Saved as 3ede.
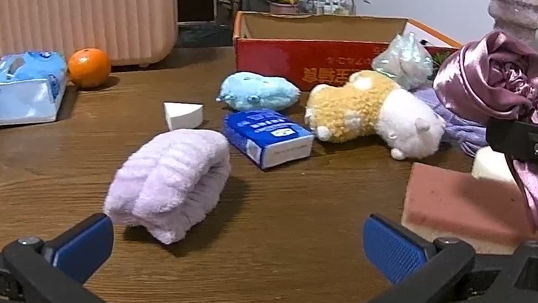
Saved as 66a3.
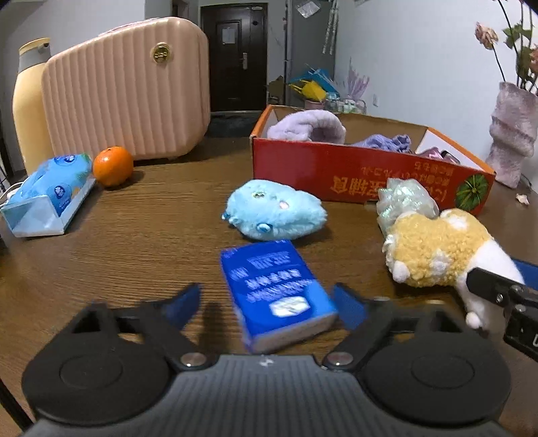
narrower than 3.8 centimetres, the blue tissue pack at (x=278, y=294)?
no
